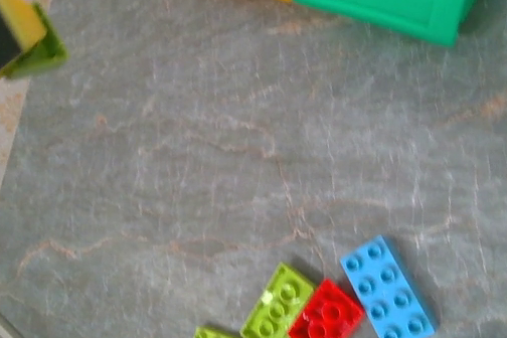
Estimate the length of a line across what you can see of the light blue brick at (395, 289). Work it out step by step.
Physical size ≈ 3.3 cm
Opposite edges: (364, 306), (413, 281)
Apparent size = √((413 − 364)² + (306 − 281)²) = 55 px
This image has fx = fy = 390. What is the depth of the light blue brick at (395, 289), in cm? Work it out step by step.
Distance from the camera = focal length × physical size / apparent size = 390 × 3.3 / 55 = 23.4 cm
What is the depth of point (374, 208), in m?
0.26
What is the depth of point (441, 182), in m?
0.24
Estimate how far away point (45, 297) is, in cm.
44.6
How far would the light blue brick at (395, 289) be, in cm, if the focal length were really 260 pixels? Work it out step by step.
Distance from the camera = focal length × physical size / apparent size = 260 × 3.3 / 55 = 15.6 cm
